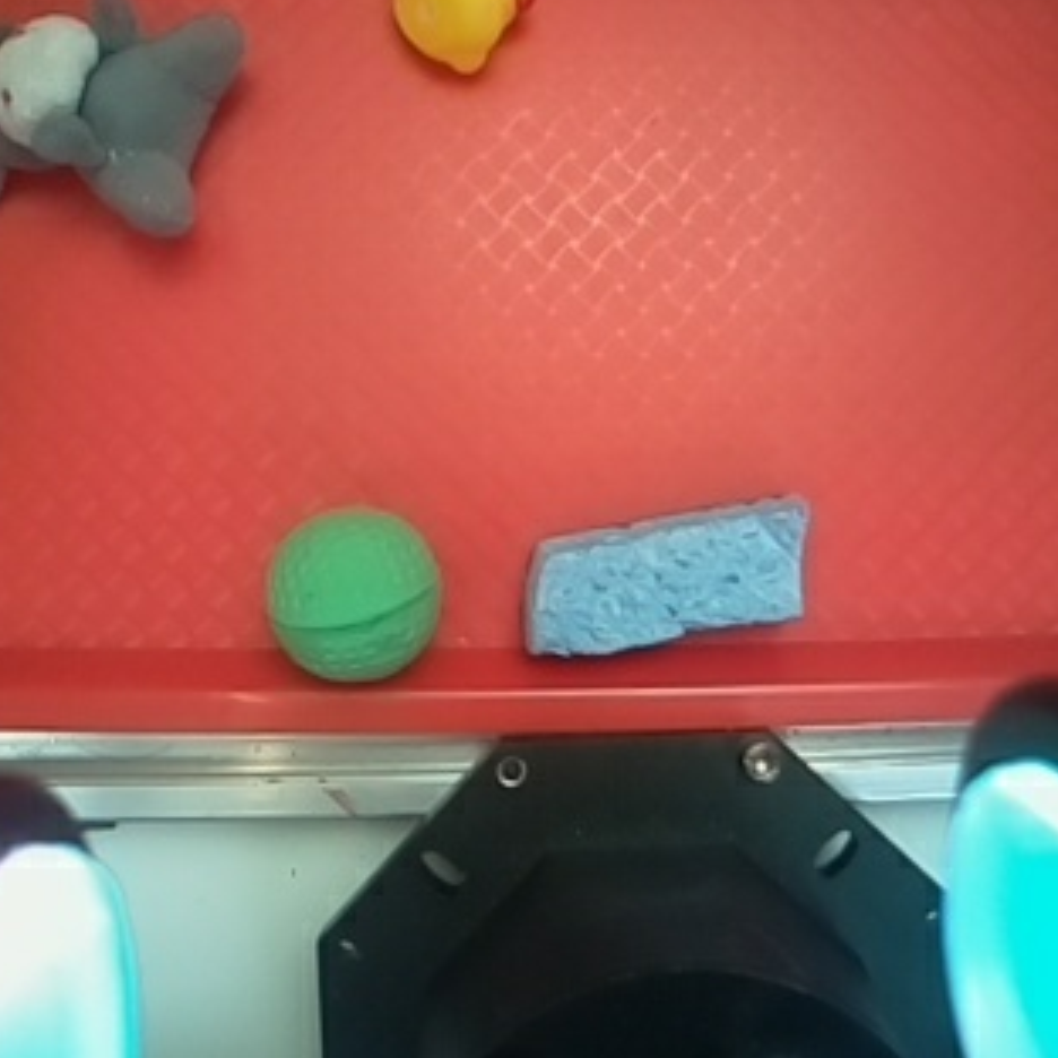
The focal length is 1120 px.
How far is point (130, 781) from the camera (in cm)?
27.6
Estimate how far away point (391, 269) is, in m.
0.286
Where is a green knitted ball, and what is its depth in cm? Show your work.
Pixel: (354, 591)
Endpoints: (269, 596), (442, 596)
Apparent span = 442 − 269 = 173 px
True span ≈ 3.9 cm
Distance from the camera = focal length × true span / apparent span = 1120 × 3.9 / 173 = 25.2 cm
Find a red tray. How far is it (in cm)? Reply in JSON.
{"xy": [534, 669], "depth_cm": 26.6}
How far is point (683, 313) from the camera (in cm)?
28.5
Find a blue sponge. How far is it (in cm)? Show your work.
Pixel: (666, 578)
Endpoints: (526, 607), (806, 555)
Apparent span = √((806 − 526)² + (607 − 555)²) = 285 px
True span ≈ 6.6 cm
Distance from the camera = focal length × true span / apparent span = 1120 × 6.6 / 285 = 25.9 cm
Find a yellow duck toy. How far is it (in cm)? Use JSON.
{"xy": [456, 1], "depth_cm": 26.8}
